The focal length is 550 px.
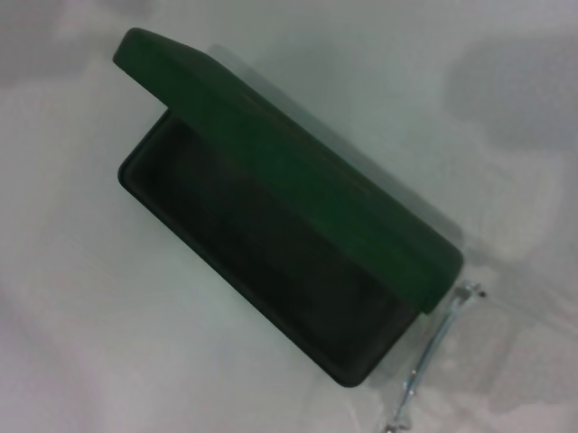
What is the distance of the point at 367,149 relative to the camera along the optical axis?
0.918 feet

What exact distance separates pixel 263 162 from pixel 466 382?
5.43 inches

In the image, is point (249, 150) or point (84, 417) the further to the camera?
point (84, 417)

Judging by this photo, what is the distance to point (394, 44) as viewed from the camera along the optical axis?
0.940 ft

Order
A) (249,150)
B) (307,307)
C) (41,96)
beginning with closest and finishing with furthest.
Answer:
(249,150) < (307,307) < (41,96)

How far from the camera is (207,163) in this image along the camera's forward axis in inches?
11.17

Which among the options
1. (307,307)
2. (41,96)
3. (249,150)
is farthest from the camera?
(41,96)

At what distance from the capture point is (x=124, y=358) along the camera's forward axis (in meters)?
0.28

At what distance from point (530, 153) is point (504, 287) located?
0.216 ft

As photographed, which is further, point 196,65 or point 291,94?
point 291,94

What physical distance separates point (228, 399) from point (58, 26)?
0.24 meters

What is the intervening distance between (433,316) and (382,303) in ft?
0.08

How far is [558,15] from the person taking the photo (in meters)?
0.27

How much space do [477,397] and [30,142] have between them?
0.28 m

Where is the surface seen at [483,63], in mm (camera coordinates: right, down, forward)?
(95, -78, 277)

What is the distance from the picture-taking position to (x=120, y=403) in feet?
0.92

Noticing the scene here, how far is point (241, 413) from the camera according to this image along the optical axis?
0.27m

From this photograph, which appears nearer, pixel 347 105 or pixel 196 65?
pixel 196 65

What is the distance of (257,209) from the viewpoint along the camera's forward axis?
0.904 feet

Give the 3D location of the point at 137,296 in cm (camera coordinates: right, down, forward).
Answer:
(-8.3, 4.1, 28.9)

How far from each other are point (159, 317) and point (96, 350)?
0.127 ft

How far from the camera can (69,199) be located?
0.31 metres

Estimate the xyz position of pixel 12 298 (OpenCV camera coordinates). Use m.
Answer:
(-0.156, 0.044, 0.305)
